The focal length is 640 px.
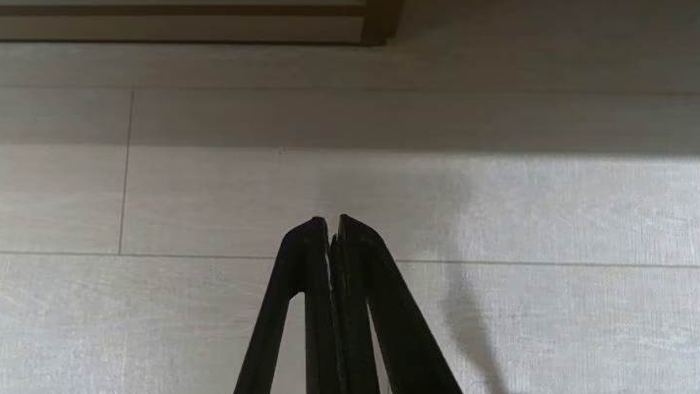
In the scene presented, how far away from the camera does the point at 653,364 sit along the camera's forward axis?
2.226ft

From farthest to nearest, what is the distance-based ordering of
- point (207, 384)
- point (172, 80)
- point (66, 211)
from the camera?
point (172, 80) > point (66, 211) > point (207, 384)

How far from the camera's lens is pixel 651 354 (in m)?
0.681

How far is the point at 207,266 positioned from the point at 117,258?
99 millimetres

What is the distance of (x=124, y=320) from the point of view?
648mm

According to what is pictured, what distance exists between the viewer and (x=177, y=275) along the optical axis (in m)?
0.667

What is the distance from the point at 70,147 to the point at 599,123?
587mm

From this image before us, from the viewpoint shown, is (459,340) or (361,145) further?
(361,145)

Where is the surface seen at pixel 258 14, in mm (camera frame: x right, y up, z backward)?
(-99, 192, -693)

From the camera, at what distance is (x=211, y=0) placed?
678 millimetres

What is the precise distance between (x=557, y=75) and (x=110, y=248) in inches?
20.92

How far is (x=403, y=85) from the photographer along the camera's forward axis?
74.9 cm

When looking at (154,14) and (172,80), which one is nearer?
(154,14)

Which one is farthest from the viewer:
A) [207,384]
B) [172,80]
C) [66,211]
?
[172,80]

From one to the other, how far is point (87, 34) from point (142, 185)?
0.606ft

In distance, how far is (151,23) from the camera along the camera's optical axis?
27.60 inches

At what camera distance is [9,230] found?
0.667 metres

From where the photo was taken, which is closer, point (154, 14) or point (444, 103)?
point (154, 14)

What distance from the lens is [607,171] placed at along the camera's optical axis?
73.7 cm

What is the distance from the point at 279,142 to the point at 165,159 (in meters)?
0.128

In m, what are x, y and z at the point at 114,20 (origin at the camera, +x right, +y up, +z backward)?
(-0.256, 0.192, -0.693)

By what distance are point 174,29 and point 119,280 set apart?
0.284m

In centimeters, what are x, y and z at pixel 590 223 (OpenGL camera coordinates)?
(25.3, -3.0, -71.8)
